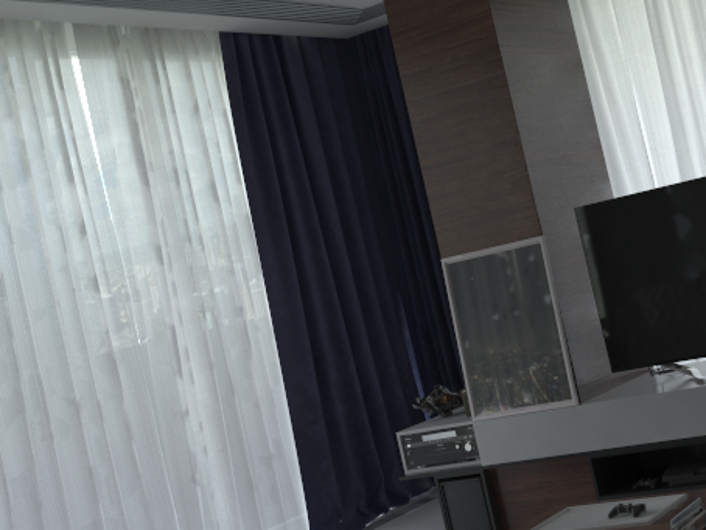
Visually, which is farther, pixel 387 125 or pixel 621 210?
pixel 387 125

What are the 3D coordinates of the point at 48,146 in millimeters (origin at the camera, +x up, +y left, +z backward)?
(498, 1270, -5830)

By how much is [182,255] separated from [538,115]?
1.76 m

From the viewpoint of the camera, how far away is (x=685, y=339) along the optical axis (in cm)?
546

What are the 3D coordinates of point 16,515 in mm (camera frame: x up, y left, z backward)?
(-950, 1277, -5374)

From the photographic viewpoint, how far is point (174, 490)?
6043 mm

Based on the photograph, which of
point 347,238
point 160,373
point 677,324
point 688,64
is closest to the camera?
point 677,324

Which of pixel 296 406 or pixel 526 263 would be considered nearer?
pixel 526 263

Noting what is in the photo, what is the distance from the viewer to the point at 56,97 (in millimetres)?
5900

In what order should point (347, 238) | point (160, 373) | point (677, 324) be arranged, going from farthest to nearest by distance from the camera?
point (347, 238) → point (160, 373) → point (677, 324)

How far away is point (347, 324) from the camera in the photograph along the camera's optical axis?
7263mm

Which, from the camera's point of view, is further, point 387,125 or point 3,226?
point 387,125

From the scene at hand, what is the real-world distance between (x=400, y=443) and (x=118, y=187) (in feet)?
5.49

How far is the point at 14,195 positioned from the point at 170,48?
1.28 metres

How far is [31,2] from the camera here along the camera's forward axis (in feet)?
18.0

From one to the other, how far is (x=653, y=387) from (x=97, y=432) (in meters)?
2.28

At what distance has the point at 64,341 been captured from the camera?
562 cm

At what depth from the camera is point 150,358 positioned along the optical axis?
606 cm

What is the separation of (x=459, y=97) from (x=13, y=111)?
1.83 metres

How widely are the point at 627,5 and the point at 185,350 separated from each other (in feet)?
9.18

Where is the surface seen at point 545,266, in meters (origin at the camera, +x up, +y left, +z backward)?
(-0.01, -0.79, -5.59)

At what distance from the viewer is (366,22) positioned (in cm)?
735

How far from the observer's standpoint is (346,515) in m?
6.99
